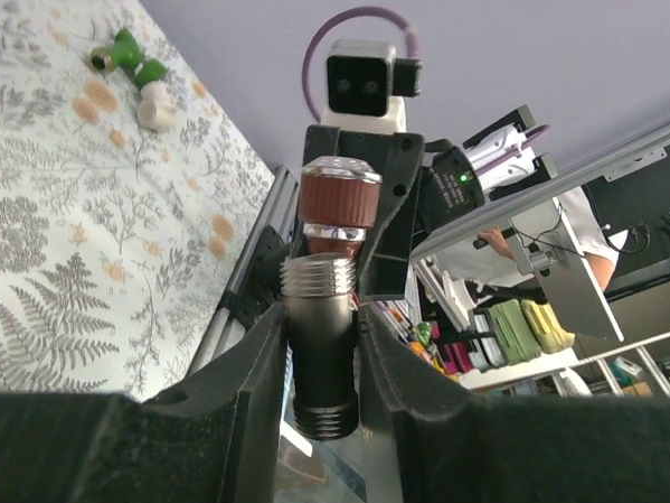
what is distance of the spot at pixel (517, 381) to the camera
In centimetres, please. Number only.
422.8
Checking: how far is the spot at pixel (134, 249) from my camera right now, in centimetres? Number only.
42.0
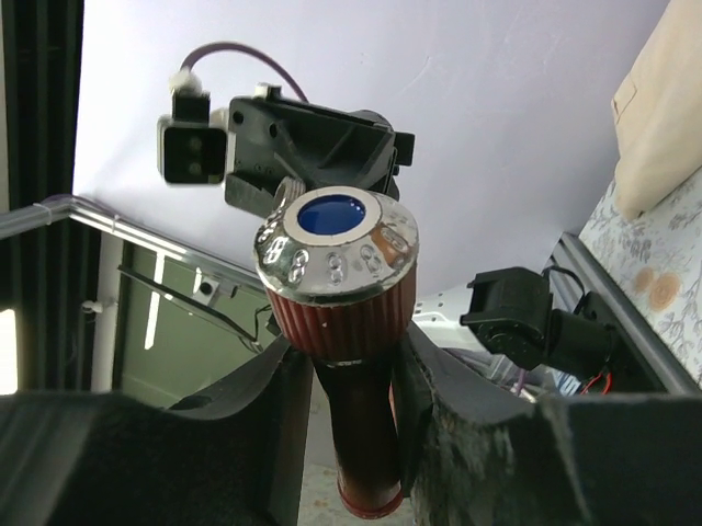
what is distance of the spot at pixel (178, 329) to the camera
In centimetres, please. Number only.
279.7
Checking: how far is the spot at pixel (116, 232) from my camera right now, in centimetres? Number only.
85.7
